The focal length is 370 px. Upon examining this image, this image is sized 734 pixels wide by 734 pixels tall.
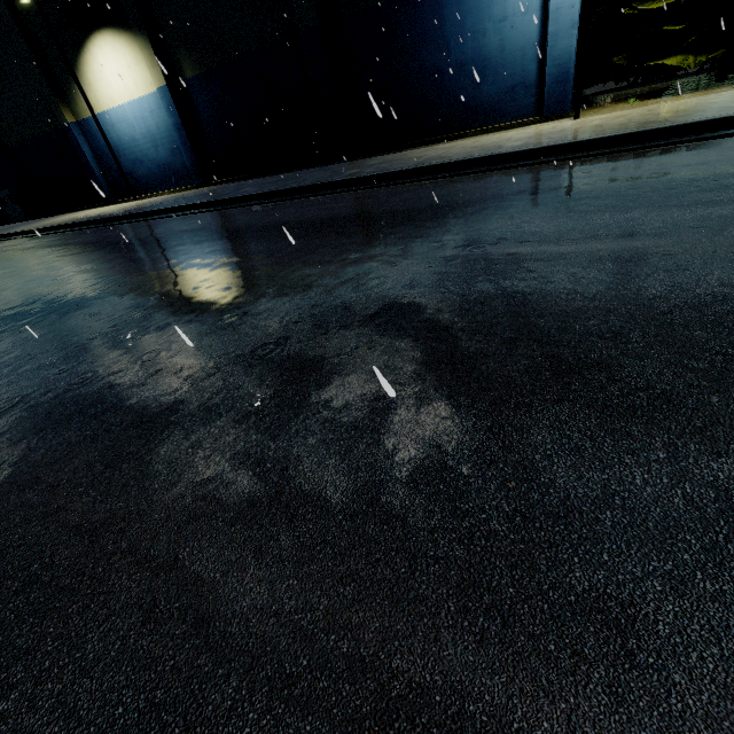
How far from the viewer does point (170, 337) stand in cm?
378

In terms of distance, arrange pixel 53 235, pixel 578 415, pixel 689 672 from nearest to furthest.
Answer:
pixel 689 672
pixel 578 415
pixel 53 235

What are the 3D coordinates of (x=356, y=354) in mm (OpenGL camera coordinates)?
(-82, 91, -2775)

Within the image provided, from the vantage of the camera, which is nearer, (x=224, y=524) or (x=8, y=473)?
(x=224, y=524)

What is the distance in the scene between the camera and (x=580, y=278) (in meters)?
3.10

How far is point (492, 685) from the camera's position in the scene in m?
1.07

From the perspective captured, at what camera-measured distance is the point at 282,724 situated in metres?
1.09

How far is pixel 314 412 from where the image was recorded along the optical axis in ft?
7.54

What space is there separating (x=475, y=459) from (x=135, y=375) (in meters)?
2.95

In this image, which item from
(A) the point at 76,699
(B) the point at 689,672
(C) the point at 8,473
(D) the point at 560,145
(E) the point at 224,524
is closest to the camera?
(B) the point at 689,672

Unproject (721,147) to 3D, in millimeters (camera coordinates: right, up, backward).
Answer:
(5746, 3556, -5941)

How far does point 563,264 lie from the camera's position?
3.40 m

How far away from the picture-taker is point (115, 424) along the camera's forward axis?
2619 millimetres

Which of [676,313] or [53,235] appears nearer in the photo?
[676,313]

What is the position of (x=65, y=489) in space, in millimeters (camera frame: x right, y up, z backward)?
(-1764, -716, -2150)

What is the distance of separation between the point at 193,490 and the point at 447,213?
5.41 m

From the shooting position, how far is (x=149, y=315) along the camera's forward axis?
4484 millimetres

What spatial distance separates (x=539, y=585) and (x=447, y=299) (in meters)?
2.40

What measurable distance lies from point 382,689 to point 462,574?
0.44 meters

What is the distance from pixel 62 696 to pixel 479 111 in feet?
64.7

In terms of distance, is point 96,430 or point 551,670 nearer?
point 551,670

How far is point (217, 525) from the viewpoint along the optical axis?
1729 millimetres

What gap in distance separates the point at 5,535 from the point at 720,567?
317cm
